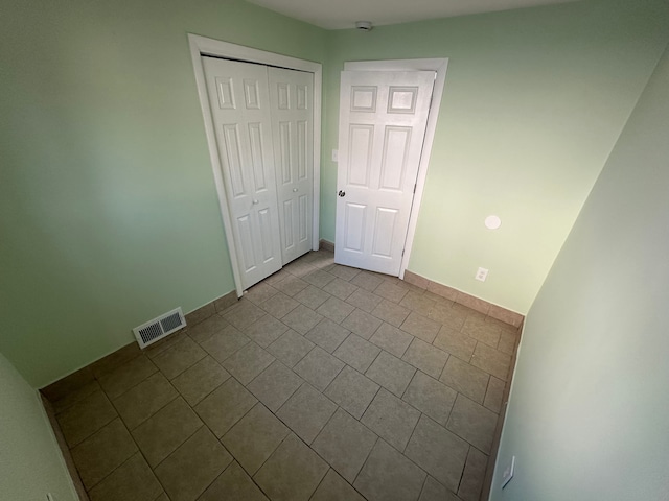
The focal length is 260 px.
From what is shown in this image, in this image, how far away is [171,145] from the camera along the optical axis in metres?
1.72

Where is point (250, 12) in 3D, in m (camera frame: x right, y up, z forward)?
(-0.60, 1.69, 1.85)

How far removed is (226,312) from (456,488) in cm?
206

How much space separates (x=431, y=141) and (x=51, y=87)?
2439mm

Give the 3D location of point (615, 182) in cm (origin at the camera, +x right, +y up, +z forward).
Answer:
(145, 35, 135)

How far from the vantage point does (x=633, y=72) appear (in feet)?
4.91

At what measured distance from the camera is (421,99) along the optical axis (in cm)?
219

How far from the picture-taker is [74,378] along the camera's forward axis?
1.69 m

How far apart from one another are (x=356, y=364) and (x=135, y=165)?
200 cm

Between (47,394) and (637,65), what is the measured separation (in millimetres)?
3983

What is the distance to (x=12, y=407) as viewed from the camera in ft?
3.46

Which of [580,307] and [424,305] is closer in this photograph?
[580,307]

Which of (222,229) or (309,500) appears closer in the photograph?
(309,500)

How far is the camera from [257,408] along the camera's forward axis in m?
1.67

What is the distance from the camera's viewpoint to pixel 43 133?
1.27 meters

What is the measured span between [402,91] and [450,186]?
3.00 ft

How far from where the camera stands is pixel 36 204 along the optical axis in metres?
1.33

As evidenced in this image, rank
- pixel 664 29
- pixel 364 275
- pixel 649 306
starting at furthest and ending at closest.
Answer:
pixel 364 275, pixel 664 29, pixel 649 306

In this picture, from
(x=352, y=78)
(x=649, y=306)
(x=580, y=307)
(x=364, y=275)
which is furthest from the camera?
(x=364, y=275)

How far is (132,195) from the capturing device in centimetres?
163

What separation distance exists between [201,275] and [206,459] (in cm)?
130

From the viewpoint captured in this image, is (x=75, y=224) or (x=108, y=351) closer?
(x=75, y=224)

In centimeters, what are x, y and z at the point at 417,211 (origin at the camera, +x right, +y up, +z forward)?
(82, 39, 258)
